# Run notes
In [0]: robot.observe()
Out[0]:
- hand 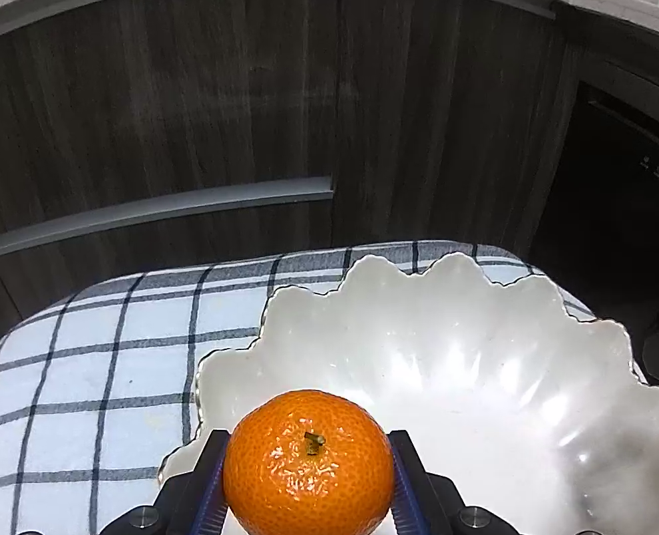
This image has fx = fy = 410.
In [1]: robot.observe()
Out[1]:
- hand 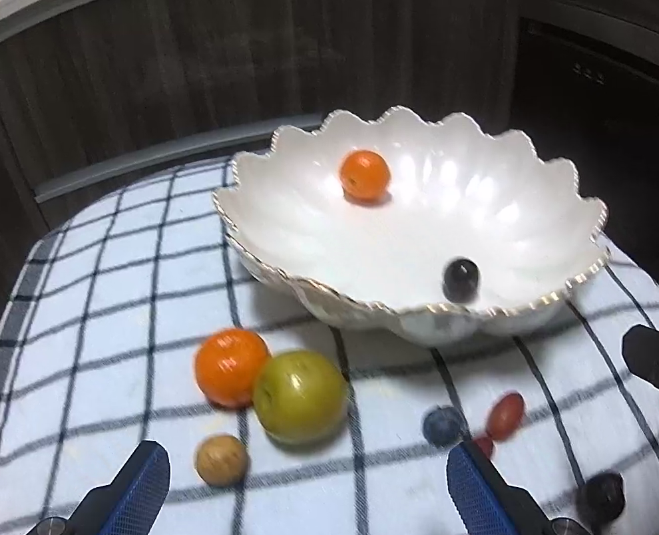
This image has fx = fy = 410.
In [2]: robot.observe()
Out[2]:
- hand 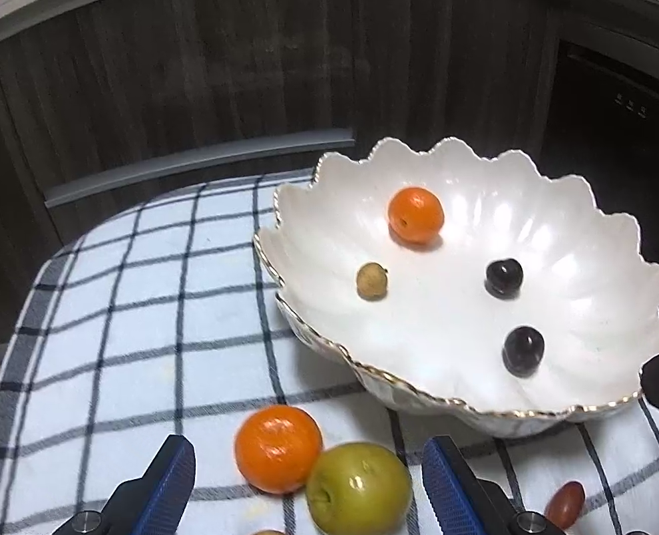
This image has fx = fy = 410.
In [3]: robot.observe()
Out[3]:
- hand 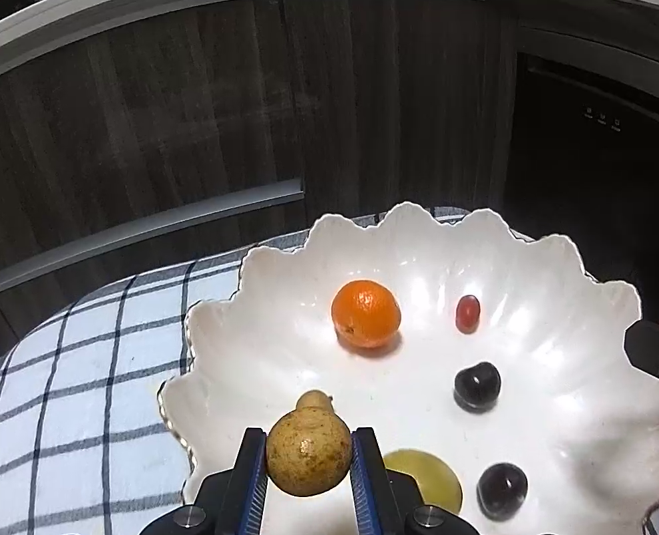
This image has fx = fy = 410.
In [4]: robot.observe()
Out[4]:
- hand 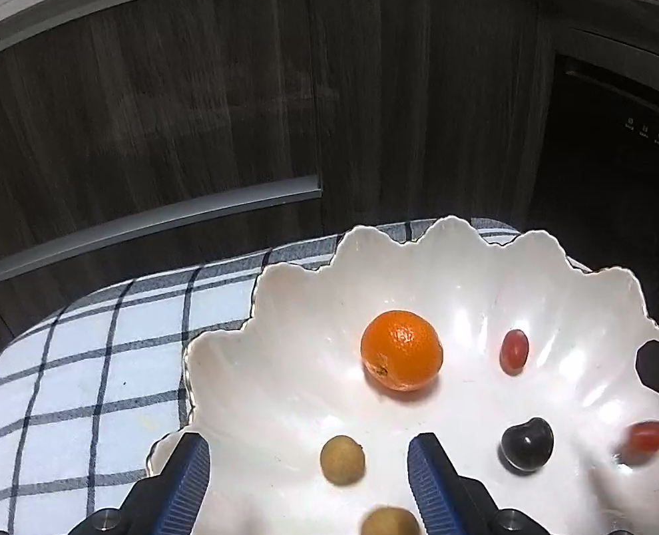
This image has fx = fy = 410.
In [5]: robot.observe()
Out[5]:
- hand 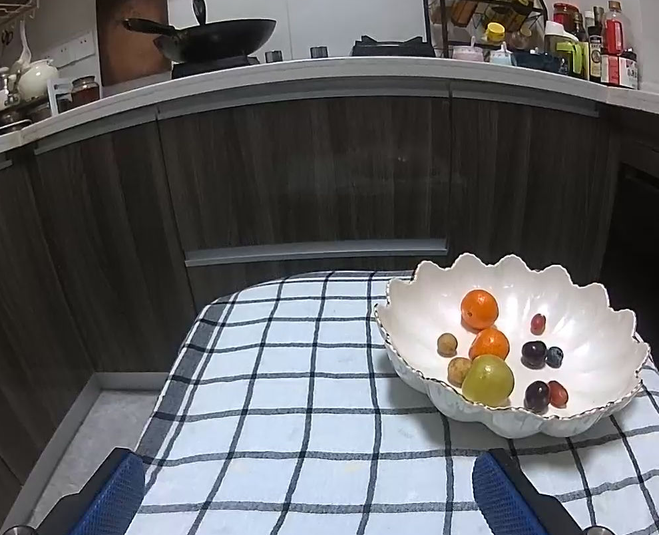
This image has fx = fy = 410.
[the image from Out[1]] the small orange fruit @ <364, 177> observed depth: 34.9 cm
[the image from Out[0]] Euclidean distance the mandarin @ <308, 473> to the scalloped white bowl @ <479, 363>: 21.5 cm
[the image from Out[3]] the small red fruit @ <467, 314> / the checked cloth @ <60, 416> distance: 31.1 cm
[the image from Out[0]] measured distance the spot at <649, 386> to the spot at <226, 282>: 33.1 cm
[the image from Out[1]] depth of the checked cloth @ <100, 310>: 28.7 cm
